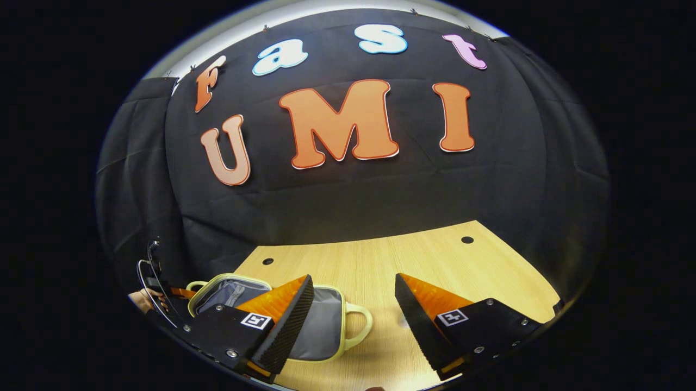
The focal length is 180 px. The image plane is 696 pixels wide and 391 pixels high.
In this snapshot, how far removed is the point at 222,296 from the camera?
0.404m

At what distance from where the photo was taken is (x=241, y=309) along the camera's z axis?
0.071m

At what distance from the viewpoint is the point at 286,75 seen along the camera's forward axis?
17.20 inches

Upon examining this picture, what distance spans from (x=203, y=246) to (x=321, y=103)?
97.6 cm

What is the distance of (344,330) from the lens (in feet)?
0.889

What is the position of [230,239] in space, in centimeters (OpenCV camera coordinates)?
(-66.4, 24.7, 80.5)

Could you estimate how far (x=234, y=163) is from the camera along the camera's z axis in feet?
1.969

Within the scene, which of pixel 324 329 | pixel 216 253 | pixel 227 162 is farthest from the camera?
pixel 216 253

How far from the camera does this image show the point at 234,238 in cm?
79.8

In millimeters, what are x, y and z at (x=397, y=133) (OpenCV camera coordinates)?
(160, -250, 528)

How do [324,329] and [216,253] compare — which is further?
[216,253]

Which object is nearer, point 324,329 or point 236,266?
point 324,329

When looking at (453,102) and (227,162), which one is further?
(227,162)

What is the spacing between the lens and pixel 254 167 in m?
0.609

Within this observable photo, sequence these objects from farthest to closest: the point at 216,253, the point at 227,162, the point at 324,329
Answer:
the point at 216,253 → the point at 227,162 → the point at 324,329

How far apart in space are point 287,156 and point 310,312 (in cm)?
57.8

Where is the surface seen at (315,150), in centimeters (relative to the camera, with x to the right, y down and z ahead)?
(-11.3, -19.1, 56.7)

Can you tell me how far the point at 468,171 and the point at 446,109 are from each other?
0.282 metres

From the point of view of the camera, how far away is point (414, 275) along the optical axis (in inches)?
19.10

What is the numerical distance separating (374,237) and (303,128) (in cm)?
56.3

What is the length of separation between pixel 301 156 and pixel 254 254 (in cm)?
59.5

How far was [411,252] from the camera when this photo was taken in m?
0.602

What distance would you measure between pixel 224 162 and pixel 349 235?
2.165 ft
